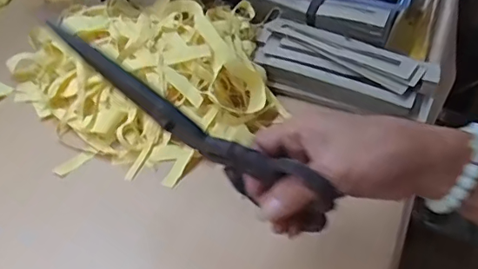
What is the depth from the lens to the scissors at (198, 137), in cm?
32.6
